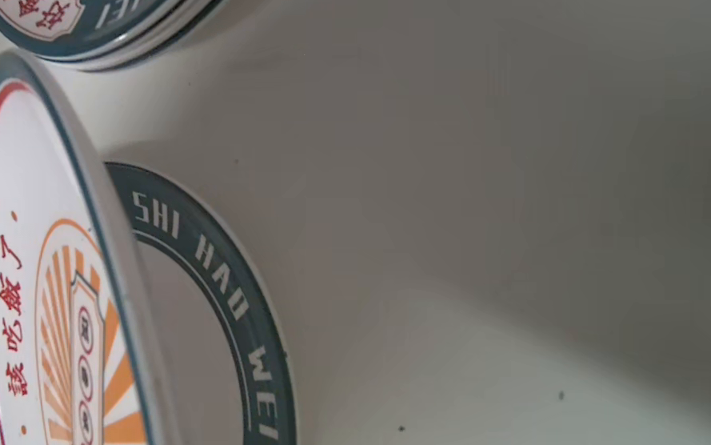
### What's the as-the-crow-flies distance from the surface at (466, 56) to the surface at (365, 43)? Use centimetres. Round it.
3

### Is distance camera to the surface at (329, 13) smaller than 41 cm?
yes

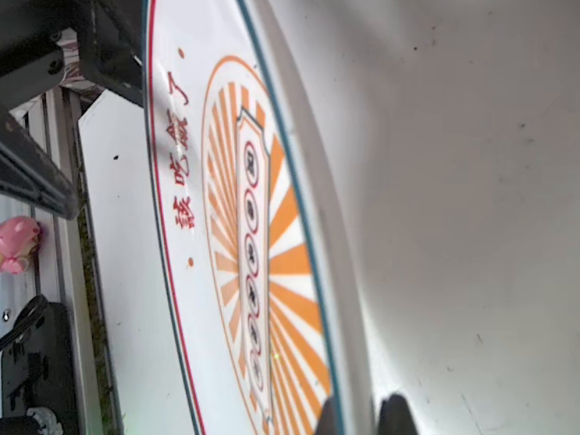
### What's the as-the-crow-flies distance from the surface at (91, 292) to the surface at (390, 2)? Use centimetres. Round it.
31

### Is distance camera to the surface at (91, 292) smaller than 58 cm?
yes

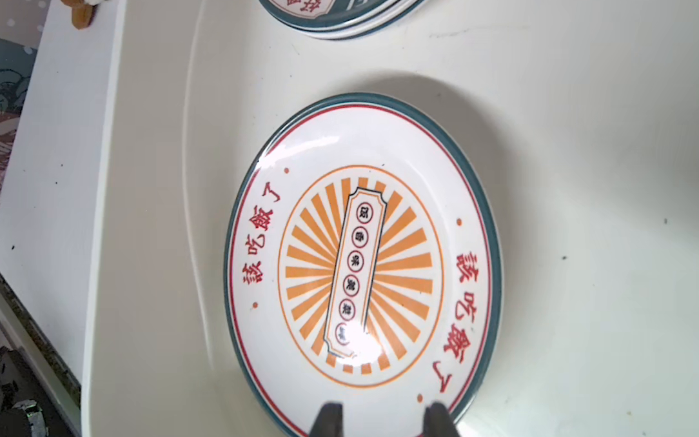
### What's the as-the-crow-flies distance from the surface at (646, 182) to the surface at (639, 339)? Use centimetres. Round it.
6

### Is distance camera to the surface at (151, 367) smaller than 56 cm?
yes

